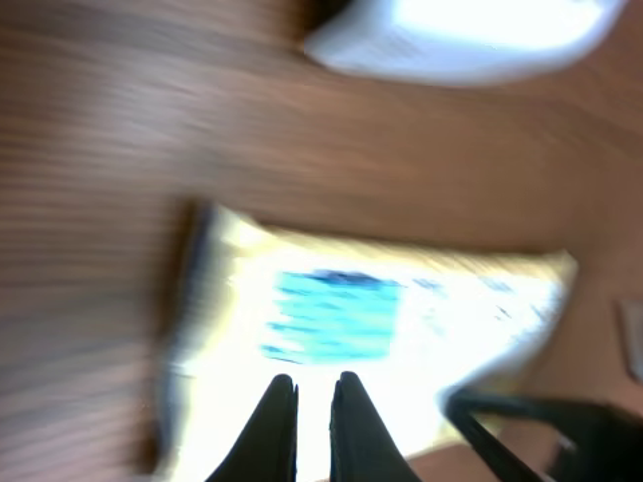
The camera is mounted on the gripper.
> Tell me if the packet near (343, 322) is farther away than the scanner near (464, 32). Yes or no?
Yes
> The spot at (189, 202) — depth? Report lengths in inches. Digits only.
6.4
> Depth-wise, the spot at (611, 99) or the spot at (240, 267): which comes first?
spot at (240, 267)
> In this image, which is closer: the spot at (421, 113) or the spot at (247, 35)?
spot at (247, 35)
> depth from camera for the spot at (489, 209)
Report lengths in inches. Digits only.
9.5
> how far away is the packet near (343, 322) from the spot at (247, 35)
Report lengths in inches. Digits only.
5.0
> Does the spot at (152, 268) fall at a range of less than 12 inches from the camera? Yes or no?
Yes
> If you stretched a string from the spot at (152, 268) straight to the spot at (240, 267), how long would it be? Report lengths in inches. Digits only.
1.4
